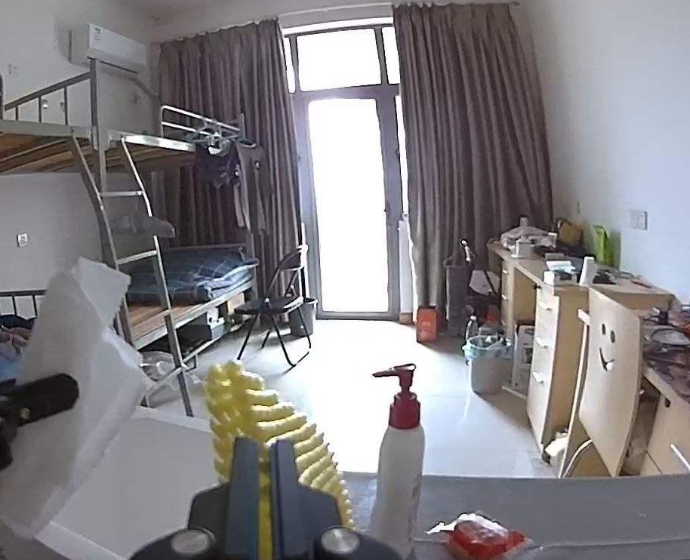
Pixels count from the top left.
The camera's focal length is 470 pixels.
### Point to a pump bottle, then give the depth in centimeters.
(401, 452), 36.7 cm

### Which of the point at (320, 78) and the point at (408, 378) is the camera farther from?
The point at (320, 78).

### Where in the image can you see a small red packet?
(485, 535)

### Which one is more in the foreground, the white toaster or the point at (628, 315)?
This photo doesn't show any white toaster.

